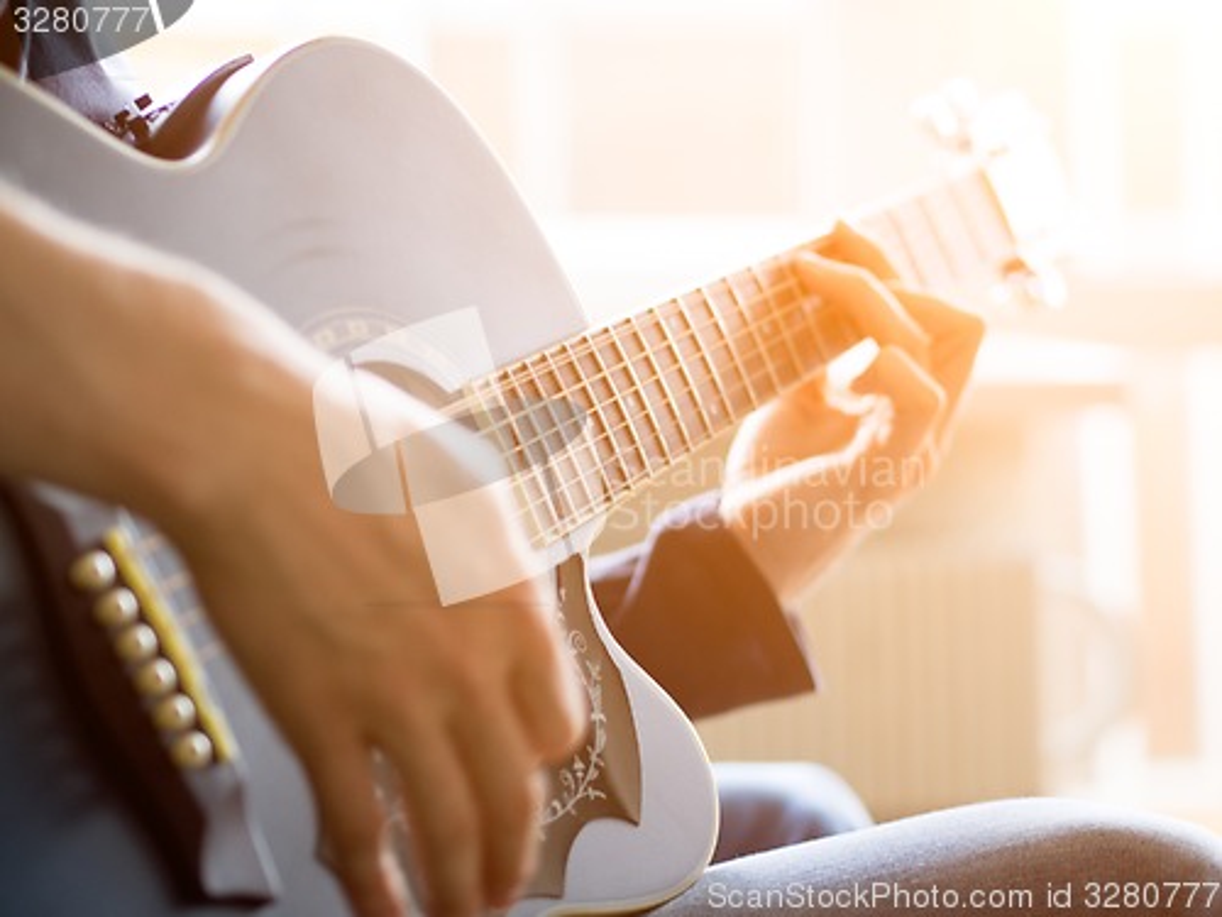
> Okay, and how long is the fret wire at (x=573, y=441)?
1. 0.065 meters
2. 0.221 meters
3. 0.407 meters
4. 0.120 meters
1
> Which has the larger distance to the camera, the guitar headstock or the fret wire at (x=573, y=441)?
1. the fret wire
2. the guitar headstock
2
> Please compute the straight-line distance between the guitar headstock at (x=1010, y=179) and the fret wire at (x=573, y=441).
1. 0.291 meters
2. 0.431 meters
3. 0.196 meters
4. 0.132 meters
2
